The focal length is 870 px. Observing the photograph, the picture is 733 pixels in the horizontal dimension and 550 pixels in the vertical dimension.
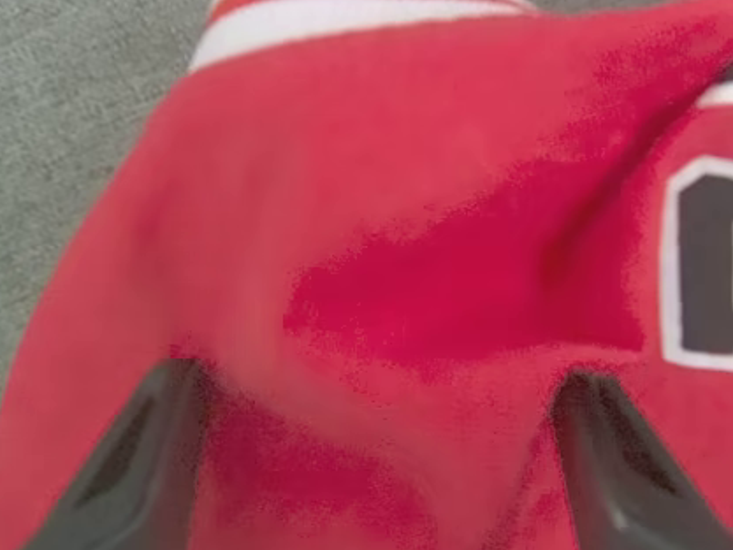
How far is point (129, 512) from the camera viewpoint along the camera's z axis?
0.256 feet

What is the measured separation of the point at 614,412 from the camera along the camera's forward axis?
0.296ft

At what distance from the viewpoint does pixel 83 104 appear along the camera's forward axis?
0.144 meters

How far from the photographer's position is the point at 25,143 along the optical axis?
0.144 m

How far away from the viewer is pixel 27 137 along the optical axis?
0.143 meters

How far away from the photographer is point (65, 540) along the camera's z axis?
0.075 meters

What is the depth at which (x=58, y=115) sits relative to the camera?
5.66 inches

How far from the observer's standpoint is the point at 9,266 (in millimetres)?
145

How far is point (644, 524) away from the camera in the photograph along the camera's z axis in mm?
76
